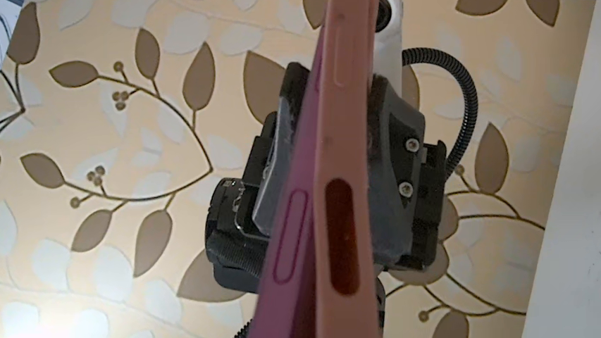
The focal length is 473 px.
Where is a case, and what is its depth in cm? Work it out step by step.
Location: (339, 209)
Endpoints: (315, 236), (370, 236)
Size in the image = 370 - 315 = 55 px
Actual size: about 1.0 cm
Distance from the camera = focal length * actual size / size in the image = 473 * 1.0 / 55 = 8.6 cm
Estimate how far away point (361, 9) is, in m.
0.12
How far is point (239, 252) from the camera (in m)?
0.33
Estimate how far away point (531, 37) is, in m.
0.80
